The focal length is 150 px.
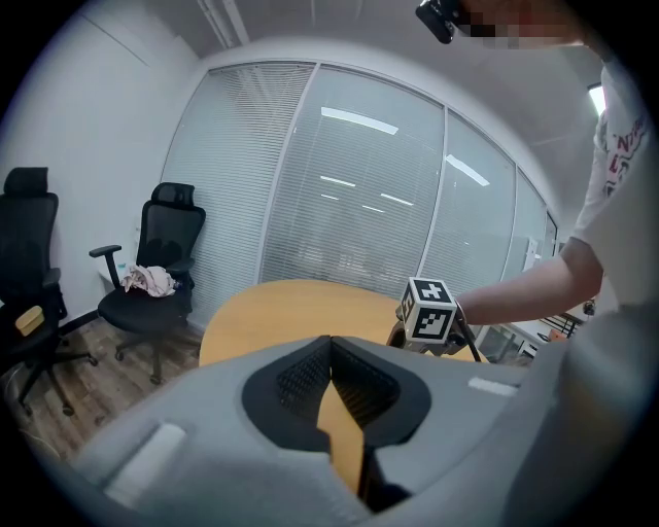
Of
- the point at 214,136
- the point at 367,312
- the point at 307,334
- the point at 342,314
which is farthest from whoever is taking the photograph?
the point at 214,136

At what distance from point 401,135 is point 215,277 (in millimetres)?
1689

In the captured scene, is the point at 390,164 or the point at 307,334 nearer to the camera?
the point at 307,334

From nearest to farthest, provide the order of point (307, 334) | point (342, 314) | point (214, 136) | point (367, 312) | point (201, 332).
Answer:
point (307, 334)
point (342, 314)
point (367, 312)
point (214, 136)
point (201, 332)

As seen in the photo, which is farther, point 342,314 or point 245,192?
point 245,192

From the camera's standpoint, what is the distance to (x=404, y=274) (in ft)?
3.367

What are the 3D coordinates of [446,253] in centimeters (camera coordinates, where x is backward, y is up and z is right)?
(-100.4, 4.3, 88.1)

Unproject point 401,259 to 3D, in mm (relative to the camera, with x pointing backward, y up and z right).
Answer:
(-1008, -3, 495)

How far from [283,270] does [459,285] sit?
139.6 cm

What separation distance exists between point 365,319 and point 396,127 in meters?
1.254

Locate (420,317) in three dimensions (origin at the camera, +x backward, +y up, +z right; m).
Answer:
(-0.196, -0.083, 0.131)

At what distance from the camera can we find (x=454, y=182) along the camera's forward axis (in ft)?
3.004

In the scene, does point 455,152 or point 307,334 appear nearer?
point 307,334

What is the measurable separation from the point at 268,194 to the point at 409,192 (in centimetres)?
93.0

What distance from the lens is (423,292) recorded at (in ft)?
0.698

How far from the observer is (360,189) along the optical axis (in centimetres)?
92.8

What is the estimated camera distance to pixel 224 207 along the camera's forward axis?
0.917 m

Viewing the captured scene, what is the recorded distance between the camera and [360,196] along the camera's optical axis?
0.935 m

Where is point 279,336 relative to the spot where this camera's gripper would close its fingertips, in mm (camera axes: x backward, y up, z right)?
(-260, -146, -136)

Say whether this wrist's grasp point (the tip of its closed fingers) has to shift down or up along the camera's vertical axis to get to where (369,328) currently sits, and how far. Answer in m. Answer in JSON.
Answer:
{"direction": "down", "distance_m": 0.192}

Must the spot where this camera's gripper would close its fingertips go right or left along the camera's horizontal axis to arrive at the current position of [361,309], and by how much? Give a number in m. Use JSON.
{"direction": "right", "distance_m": 0.140}

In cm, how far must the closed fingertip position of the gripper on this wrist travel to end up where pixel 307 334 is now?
34.5

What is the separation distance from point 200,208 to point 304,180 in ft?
2.432

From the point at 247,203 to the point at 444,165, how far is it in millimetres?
1428

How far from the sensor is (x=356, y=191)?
3.053 ft

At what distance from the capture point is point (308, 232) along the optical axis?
0.968 metres

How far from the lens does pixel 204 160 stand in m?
0.839
